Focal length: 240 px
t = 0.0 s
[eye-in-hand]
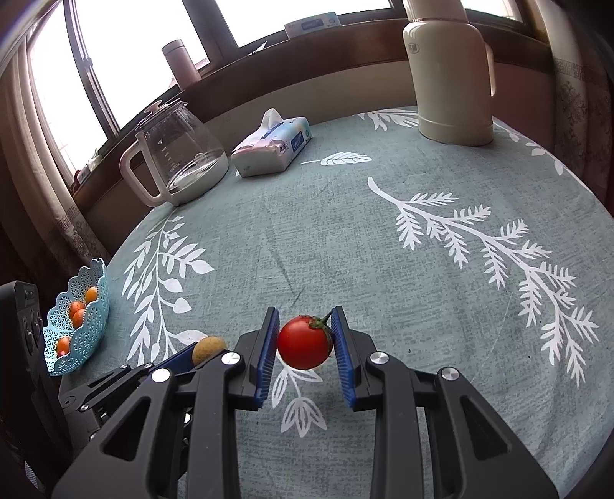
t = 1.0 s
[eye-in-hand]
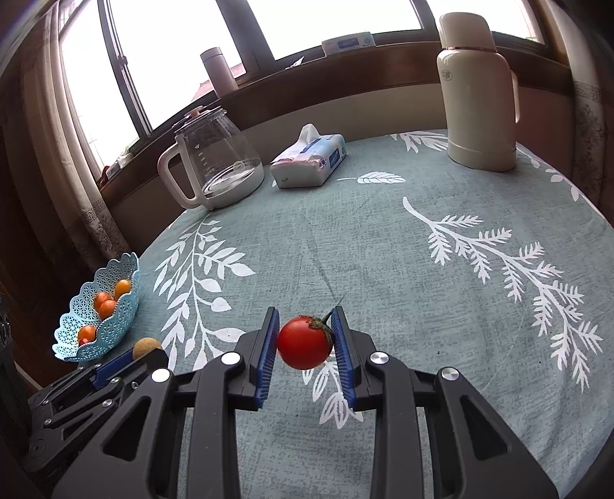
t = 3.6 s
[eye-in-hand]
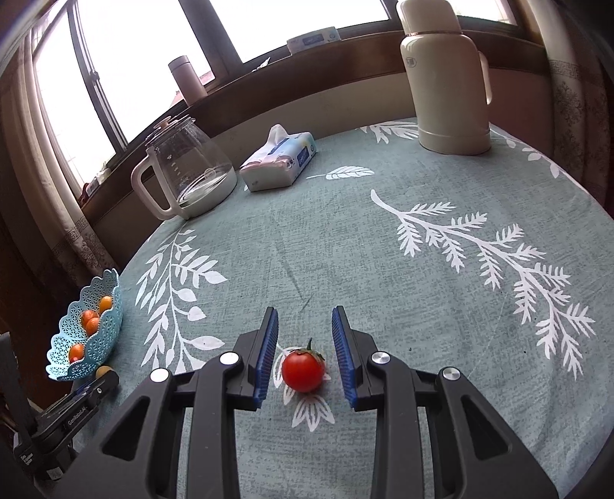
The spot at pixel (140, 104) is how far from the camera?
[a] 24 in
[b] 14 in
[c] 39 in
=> a
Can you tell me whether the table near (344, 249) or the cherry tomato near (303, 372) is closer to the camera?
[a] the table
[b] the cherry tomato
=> b
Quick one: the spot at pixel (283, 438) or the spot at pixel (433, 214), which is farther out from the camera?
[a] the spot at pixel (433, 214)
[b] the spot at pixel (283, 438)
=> a
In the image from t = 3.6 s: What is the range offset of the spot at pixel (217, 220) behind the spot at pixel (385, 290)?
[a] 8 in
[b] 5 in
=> a
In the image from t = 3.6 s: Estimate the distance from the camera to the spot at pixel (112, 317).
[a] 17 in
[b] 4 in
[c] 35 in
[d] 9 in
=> d
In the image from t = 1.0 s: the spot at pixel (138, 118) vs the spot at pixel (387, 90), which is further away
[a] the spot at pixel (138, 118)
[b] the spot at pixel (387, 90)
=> a
